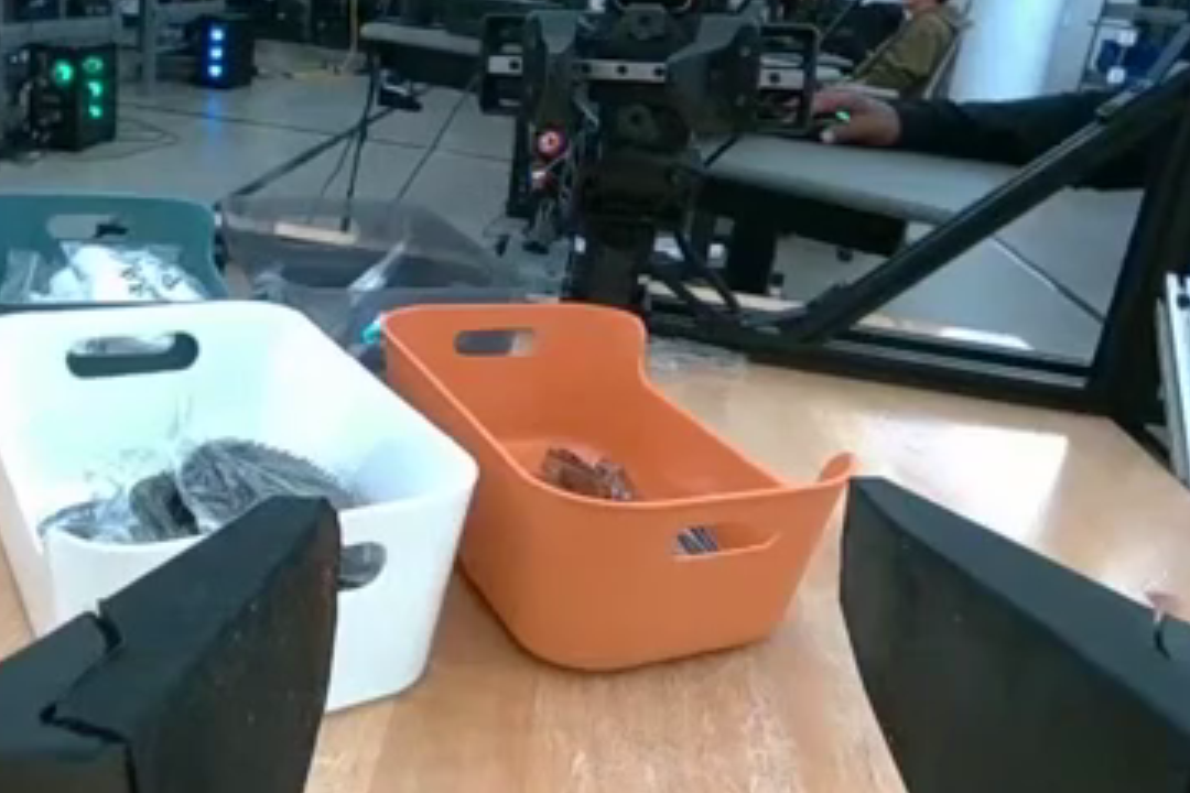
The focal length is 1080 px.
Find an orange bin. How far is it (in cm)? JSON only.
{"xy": [520, 371], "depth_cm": 55.2}
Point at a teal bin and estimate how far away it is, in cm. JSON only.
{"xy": [4, 223], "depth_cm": 62.1}
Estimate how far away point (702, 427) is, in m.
0.493
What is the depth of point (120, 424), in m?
0.479
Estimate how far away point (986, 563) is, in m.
0.084
